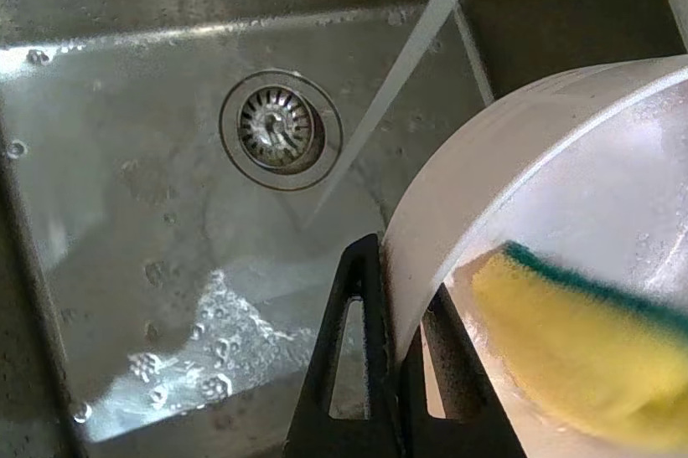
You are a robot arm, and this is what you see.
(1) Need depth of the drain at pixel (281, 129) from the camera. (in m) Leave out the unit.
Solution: 0.520
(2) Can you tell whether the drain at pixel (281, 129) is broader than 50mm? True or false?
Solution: true
